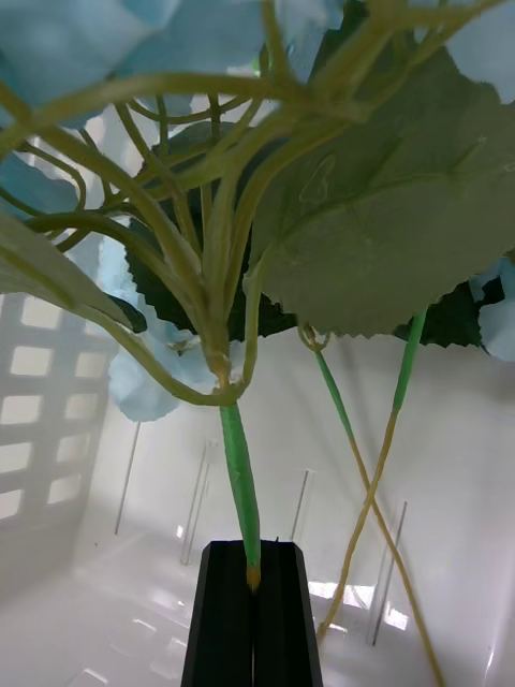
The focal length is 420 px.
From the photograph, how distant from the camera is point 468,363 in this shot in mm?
210

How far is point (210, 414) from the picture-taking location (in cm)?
24.7

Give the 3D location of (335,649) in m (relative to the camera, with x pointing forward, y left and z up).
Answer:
(0.212, -0.041, -0.156)

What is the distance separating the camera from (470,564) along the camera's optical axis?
201mm

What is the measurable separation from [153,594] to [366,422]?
159 mm

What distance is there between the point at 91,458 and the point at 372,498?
0.557 feet

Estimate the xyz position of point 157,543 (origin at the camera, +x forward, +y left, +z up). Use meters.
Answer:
(0.250, 0.059, -0.120)

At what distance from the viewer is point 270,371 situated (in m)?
0.238

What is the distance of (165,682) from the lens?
187mm

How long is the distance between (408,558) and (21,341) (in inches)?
8.73

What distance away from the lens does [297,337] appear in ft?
0.772

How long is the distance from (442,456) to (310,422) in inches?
2.67

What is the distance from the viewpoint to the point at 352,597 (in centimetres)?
21.3

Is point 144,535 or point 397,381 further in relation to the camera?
point 144,535

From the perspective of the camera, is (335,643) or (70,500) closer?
(335,643)

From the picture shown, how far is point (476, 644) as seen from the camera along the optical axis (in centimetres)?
19.8

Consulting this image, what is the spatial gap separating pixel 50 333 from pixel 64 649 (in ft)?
0.504

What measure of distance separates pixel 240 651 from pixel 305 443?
154mm

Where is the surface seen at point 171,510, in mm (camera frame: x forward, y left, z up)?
(249, 50, -99)

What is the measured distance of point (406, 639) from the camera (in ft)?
0.677

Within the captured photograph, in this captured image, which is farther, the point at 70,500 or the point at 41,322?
the point at 70,500
